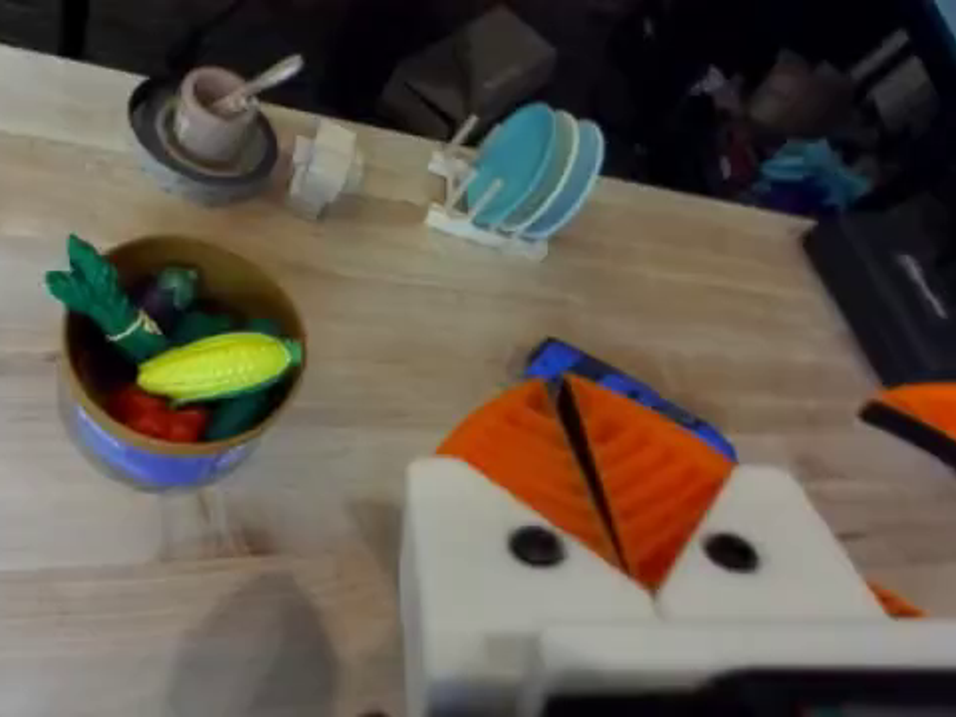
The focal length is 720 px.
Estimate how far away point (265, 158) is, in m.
0.61
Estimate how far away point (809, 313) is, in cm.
85.7
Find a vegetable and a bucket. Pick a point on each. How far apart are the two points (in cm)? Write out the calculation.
Vegetable: at (226, 365), depth ≈ 41.0 cm
Bucket: at (156, 465), depth ≈ 41.6 cm
Difference in the image plane ≈ 7.0 cm
Depth difference = 41.6 − 41.0 = 0.6 cm
Distance = √(difference in the image plane² + depth difference²) = √(7.0² + 0.6²) = 7.0 cm
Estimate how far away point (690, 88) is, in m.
2.44
